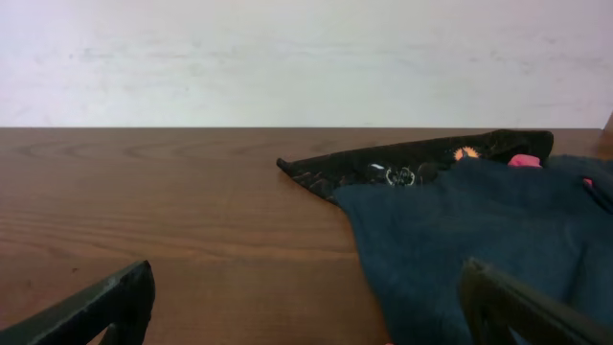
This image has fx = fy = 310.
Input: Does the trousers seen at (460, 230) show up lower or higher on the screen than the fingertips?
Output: Higher.
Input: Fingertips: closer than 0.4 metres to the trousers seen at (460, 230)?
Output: yes
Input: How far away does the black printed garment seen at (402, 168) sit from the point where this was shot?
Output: Around 0.457 metres.
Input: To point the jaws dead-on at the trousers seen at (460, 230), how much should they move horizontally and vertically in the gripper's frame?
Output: Right 0.150 metres, down 0.105 metres.
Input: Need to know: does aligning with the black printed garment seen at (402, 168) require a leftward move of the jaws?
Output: no
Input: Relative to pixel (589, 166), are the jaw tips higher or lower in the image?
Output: Lower.
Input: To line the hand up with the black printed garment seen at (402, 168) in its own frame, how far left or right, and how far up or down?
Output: Right 0.143 metres, down 0.114 metres.
